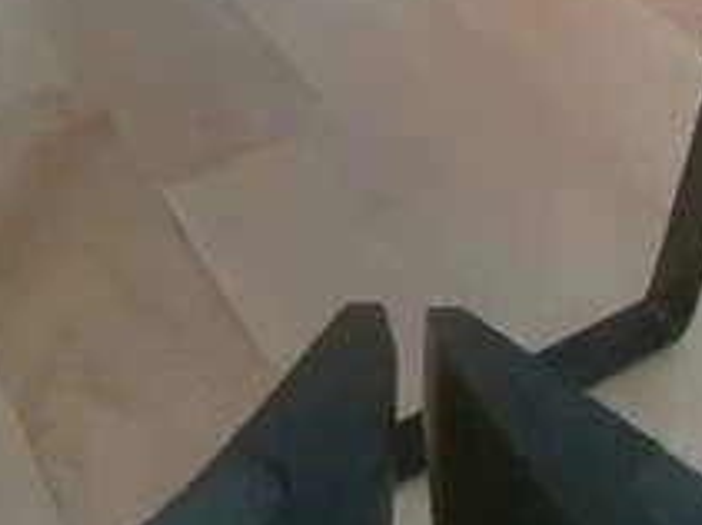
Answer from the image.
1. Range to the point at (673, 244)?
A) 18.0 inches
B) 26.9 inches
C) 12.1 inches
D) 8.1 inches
D
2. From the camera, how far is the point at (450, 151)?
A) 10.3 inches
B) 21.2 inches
A
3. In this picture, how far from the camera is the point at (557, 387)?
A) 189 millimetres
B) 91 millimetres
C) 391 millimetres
B
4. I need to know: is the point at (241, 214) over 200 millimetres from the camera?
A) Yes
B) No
A
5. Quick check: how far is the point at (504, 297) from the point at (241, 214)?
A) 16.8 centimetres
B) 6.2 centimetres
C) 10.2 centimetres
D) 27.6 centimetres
B
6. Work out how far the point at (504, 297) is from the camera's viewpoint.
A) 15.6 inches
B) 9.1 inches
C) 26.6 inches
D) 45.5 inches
B
